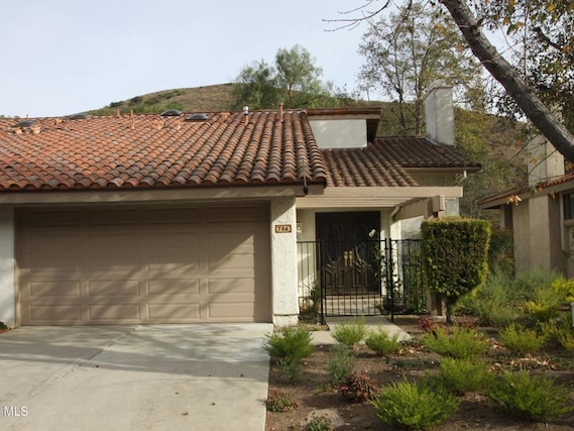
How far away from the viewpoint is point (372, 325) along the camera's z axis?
10691 millimetres

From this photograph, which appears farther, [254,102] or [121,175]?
[254,102]

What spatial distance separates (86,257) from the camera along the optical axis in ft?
35.8

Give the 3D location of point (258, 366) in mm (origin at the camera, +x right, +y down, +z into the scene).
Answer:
(-383, 2047, 7436)

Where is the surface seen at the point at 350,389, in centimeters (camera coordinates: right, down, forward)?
(68, 186, 591)

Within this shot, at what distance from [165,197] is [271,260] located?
2.34 metres

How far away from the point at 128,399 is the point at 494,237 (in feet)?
52.5

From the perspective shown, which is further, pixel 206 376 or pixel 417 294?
pixel 417 294

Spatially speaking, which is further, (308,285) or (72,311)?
(308,285)

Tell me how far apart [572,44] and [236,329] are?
298 inches

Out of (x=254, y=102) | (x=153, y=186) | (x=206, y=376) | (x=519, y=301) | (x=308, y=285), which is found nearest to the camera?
(x=206, y=376)

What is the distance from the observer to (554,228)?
19982 millimetres

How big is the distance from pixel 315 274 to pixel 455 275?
15.7 feet

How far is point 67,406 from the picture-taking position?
5.93 meters

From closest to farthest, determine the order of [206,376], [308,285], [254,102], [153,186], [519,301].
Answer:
1. [206,376]
2. [153,186]
3. [519,301]
4. [308,285]
5. [254,102]

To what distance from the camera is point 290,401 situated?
591 centimetres

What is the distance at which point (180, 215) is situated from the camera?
1095 cm

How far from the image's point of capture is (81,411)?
5.76 metres

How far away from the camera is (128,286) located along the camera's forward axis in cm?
1084

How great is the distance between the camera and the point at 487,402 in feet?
19.0

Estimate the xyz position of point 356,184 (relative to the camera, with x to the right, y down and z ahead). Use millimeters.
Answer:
(1535, -690, 12166)

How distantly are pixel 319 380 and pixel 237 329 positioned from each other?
3568mm

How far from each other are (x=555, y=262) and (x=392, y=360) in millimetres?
14546
